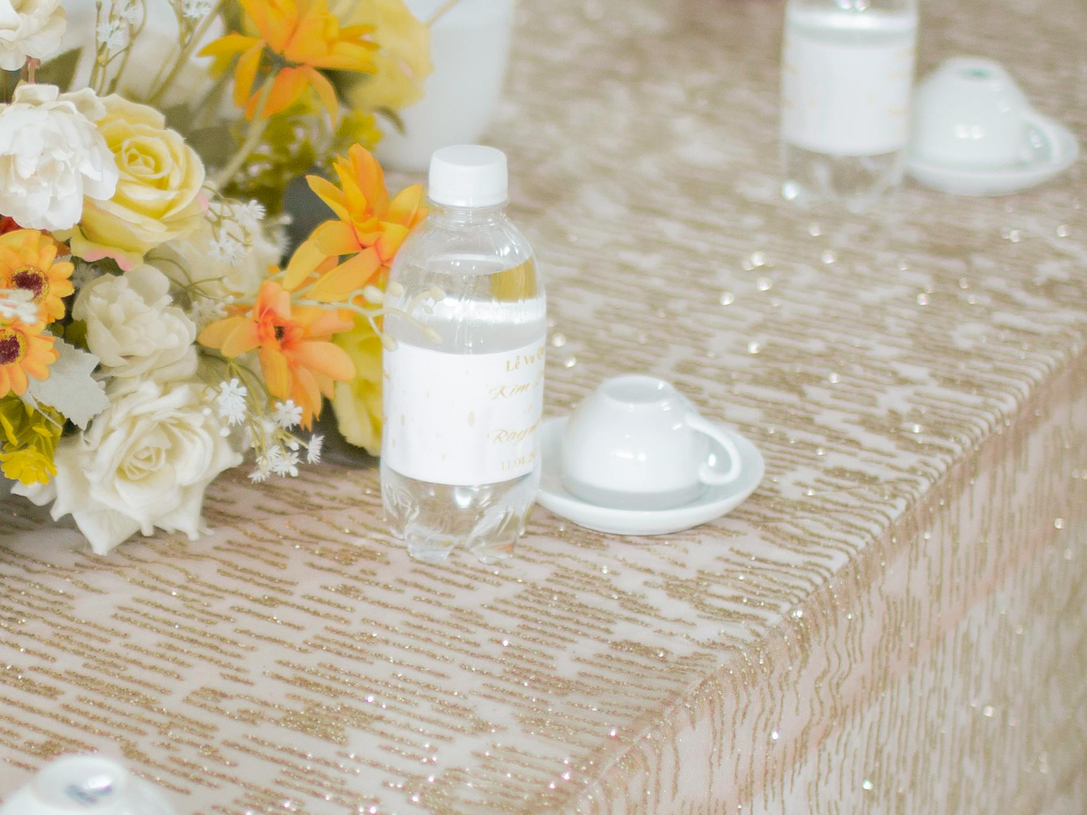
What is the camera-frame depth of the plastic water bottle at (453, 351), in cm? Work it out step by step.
Opposite edges: (463, 144), (455, 556)
Real size across the view: about 16.8 cm
Apparent size = sqrt((463 - 455)^2 + (556 - 144)^2) = 412 px
Focal length: about 2710 px
Depth = focal length * real size / apparent size = 2710 * 16.8 / 412 = 110.5 cm
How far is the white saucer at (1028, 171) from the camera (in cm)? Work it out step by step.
Opposite edges: (921, 184), (1075, 136)
Real size across the view: about 9.1 cm
Apparent size = sqrt((1075 - 921)^2 + (184 - 136)^2) = 161 px
Depth = focal length * real size / apparent size = 2710 * 9.1 / 161 = 153.2 cm
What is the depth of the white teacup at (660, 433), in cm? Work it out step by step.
Opposite edges: (561, 450), (737, 450)
Real size across the view: about 7.8 cm
Apparent size = 737 - 561 = 176 px
Depth = focal length * real size / apparent size = 2710 * 7.8 / 176 = 120.1 cm
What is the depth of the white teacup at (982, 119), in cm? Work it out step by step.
Opposite edges: (913, 115), (1038, 115)
Real size across the view: about 7.2 cm
Apparent size = 1038 - 913 = 125 px
Depth = focal length * real size / apparent size = 2710 * 7.2 / 125 = 156.1 cm
